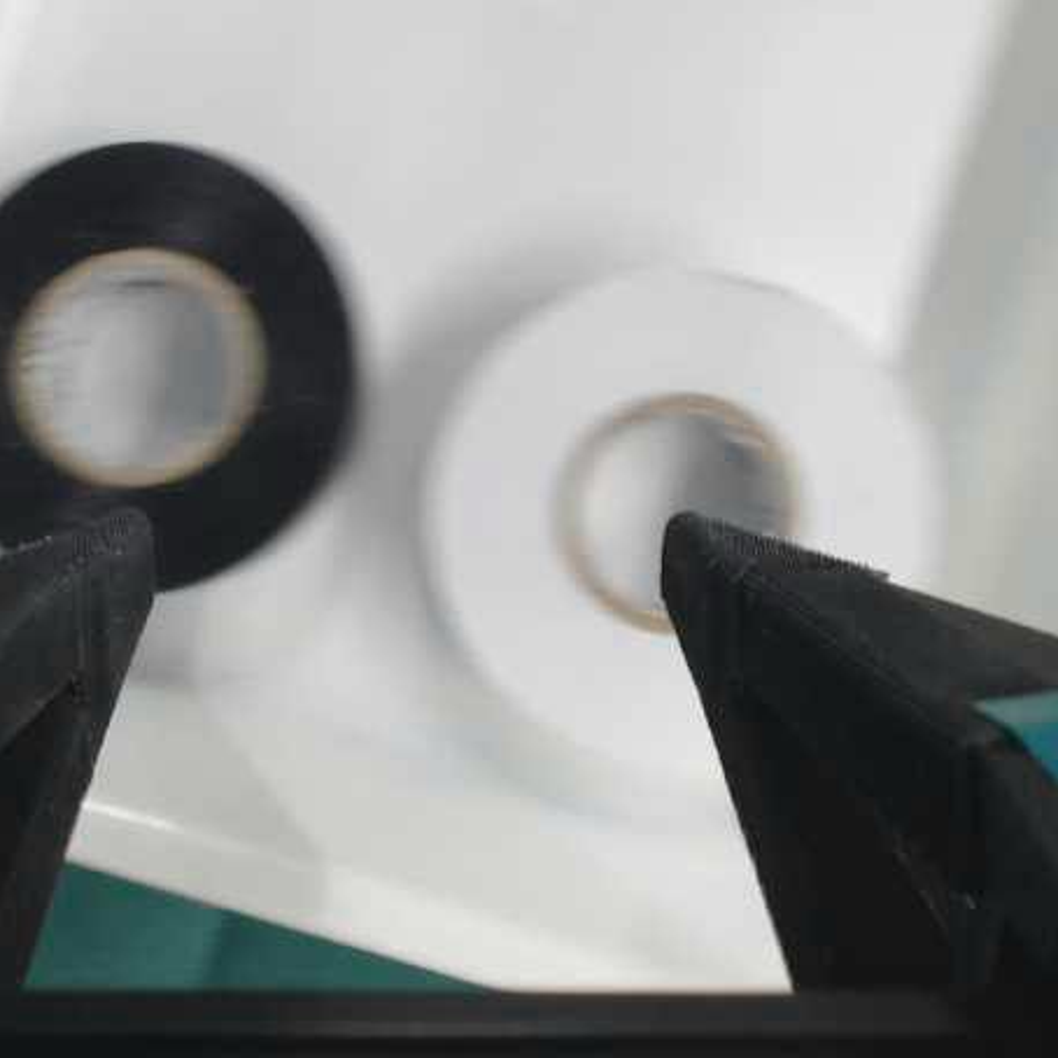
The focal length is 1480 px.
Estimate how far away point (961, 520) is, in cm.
23.6
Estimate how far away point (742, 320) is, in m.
0.22
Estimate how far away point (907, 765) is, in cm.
10.0
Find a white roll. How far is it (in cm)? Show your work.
Position in the image: (665, 392)
Edges: (493, 683), (841, 327)
Apparent span = sqrt((841 - 493)**2 + (683 - 327)**2) = 498 px
Actual span ~ 7.5 cm
Distance = focal length * actual span / apparent span = 1480 * 7.5 / 498 = 22.3 cm
